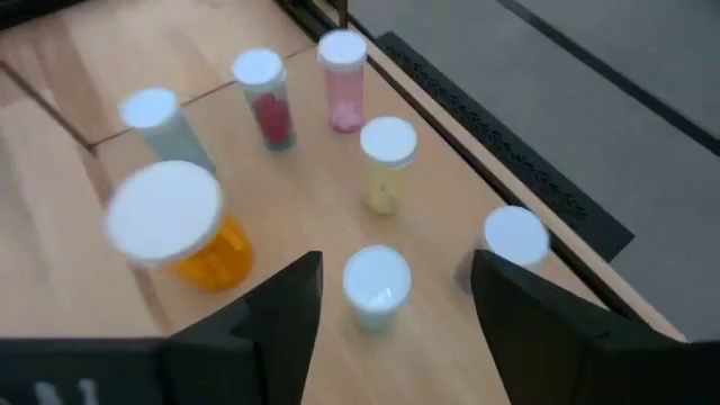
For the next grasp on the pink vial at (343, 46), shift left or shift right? Left, I think.
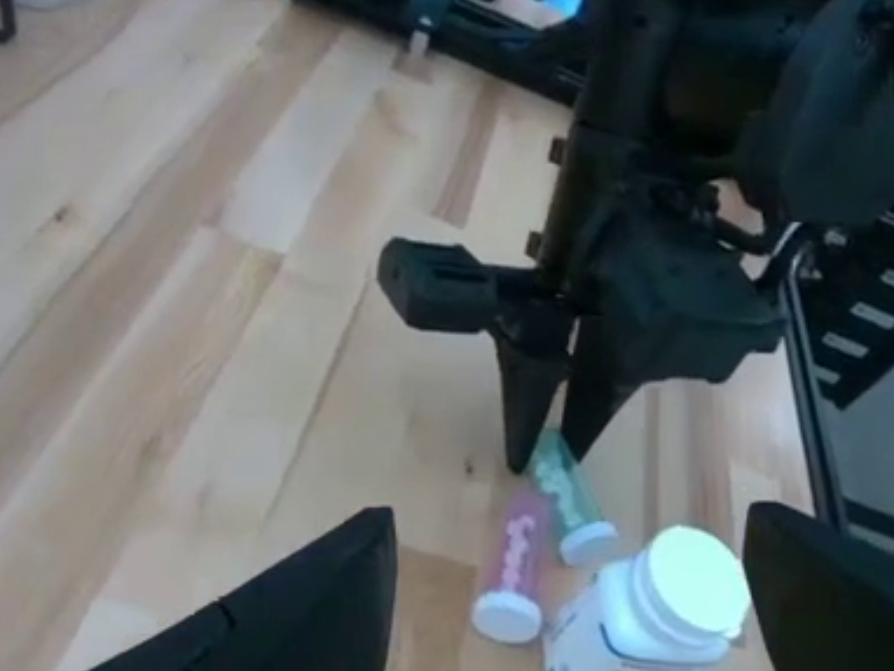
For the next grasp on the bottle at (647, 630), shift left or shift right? Right, I think.
